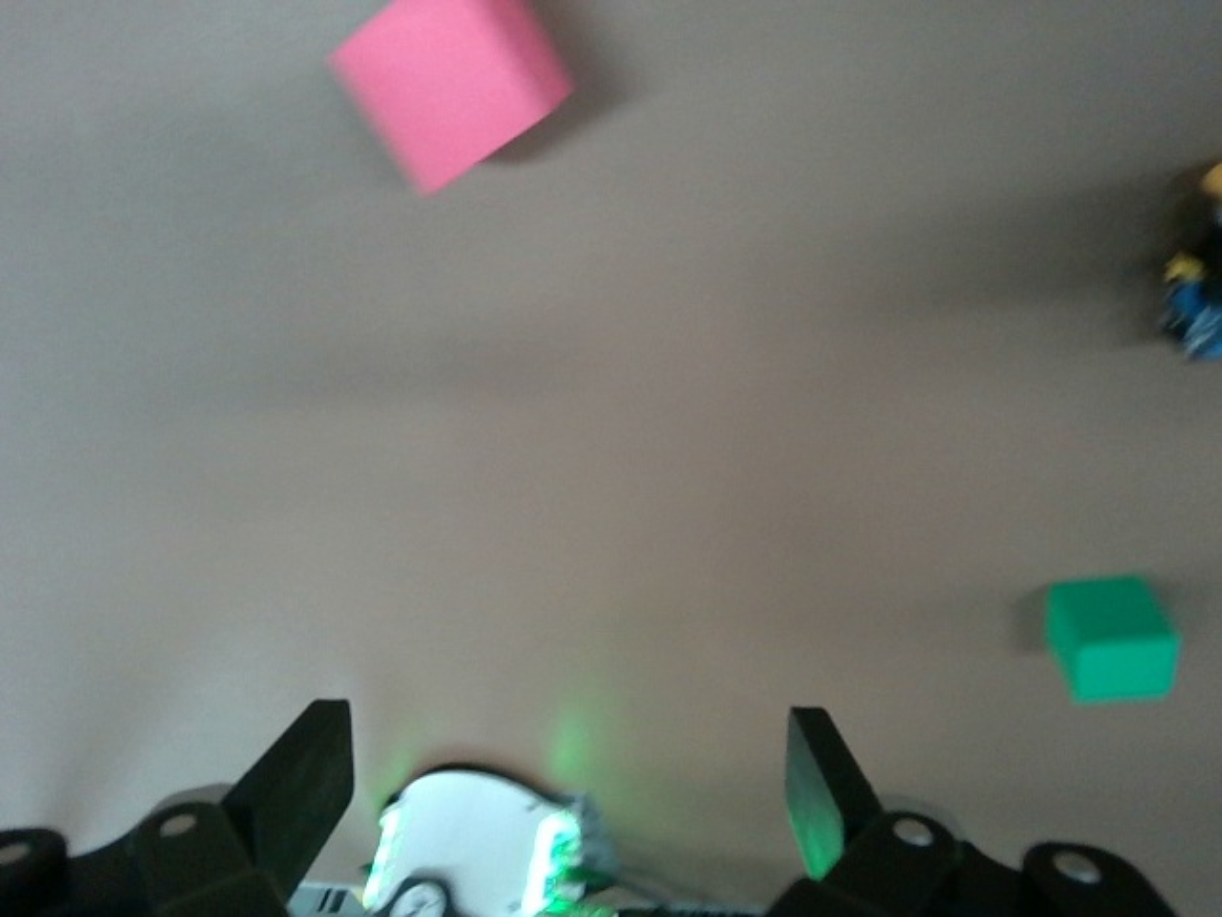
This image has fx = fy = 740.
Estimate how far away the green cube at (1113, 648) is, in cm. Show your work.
True size: about 6.9 cm
Edge pixels: (1110, 579), (1116, 700)
Apparent size = sqrt((1116 - 1110)^2 + (700 - 579)^2) = 121 px
Depth = focal length * true size / apparent size = 740 * 6.9 / 121 = 42.2 cm
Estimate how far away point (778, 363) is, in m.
0.385
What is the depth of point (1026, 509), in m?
0.416
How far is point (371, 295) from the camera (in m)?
0.393
